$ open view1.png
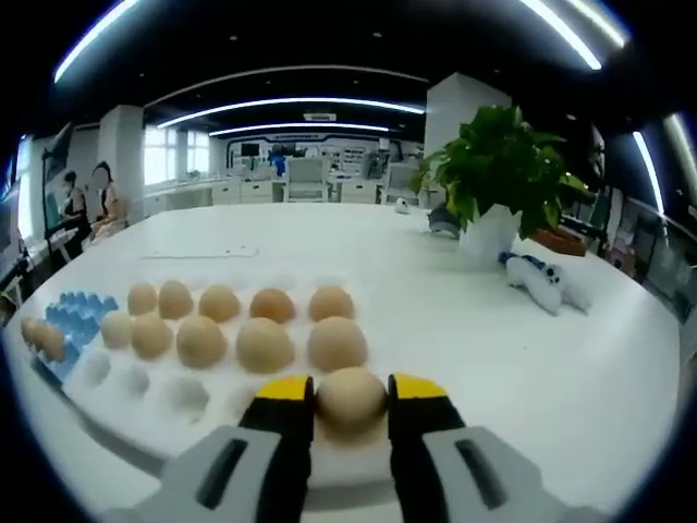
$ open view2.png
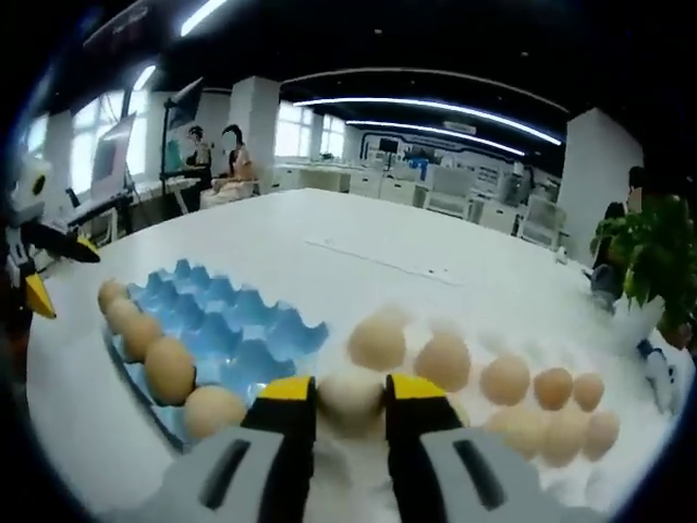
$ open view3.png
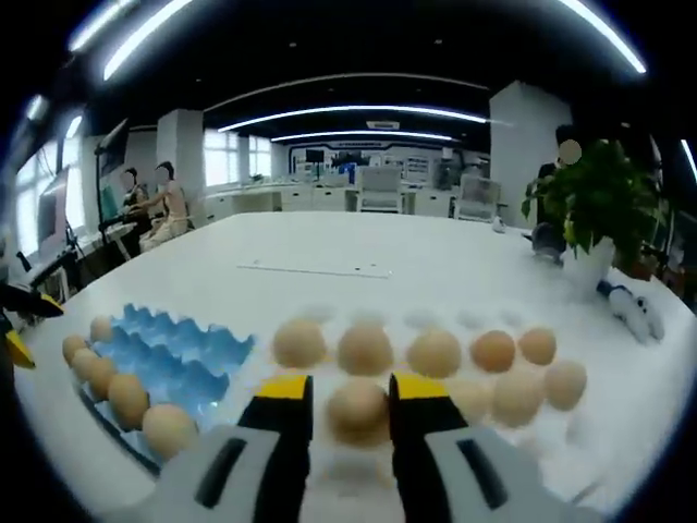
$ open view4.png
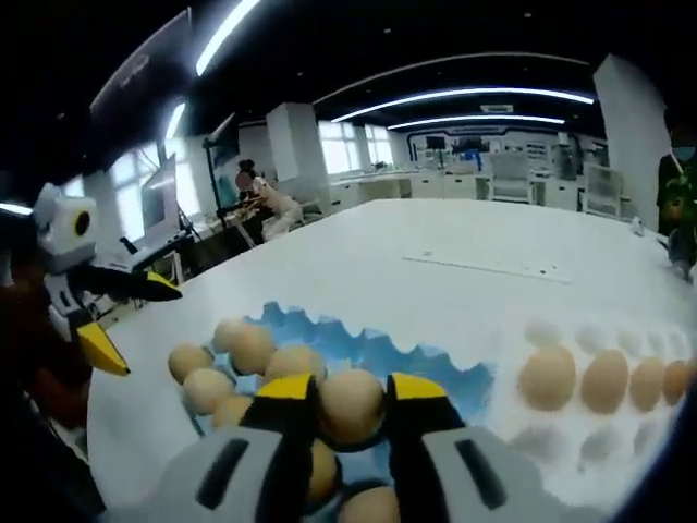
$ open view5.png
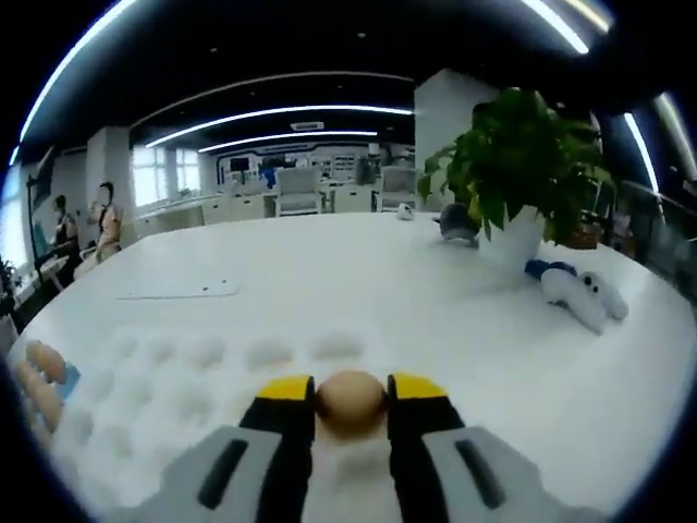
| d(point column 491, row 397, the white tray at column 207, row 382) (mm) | 235 |
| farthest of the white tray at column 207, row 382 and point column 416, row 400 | white tray at column 207, row 382 |
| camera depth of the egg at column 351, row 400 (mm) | 93 |
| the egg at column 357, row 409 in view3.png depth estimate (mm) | 108 |
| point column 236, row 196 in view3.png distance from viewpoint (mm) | 2743 |
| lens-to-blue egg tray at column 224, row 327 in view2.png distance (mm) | 164 |
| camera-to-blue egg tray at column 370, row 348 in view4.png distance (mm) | 167 |
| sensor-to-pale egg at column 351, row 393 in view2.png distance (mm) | 100 |
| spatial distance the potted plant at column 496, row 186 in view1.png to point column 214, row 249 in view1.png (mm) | 550 |
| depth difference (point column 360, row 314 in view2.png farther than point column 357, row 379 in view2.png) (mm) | 143 |
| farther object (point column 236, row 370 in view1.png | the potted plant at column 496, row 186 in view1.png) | potted plant at column 496, row 186 in view1.png |
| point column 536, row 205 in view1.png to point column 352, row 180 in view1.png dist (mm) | 2413 |
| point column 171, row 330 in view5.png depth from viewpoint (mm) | 208 |
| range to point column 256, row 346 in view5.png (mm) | 200 |
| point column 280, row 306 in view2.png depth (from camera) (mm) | 195 |
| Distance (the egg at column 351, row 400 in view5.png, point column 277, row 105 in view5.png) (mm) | 5065 |
